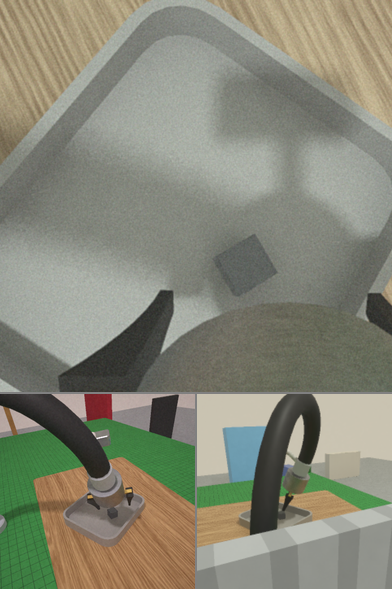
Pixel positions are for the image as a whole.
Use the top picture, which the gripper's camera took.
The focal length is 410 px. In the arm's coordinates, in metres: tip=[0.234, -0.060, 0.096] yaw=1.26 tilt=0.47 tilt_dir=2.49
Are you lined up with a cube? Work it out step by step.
Cube: at (245, 266)
Going straight down, the gripper lands at: (249, 297)
Error right in the image ~ -0.006 m
Error up in the image ~ 0.016 m
Image right, in the arm's axes = (cos(yaw), sin(yaw)) = (cos(1.26), sin(1.26)) = (0.306, 0.952)
Image up, in the arm's axes = (-sin(yaw), cos(yaw)) = (-0.952, 0.306)
Move = error right * image right + error up * image up = -0.006 * (0.306, 0.952) + 0.016 * (-0.952, 0.306) = (-0.017, -0.001) m
New position = tip + move = (0.234, -0.060) + (-0.017, -0.001) = (0.217, -0.061) m
Length of the move = sqrt((-0.017)**2 + (-0.001)**2) = 0.017 m
Lined up (within 0.02 m)? 0.017 < 0.02, so yes
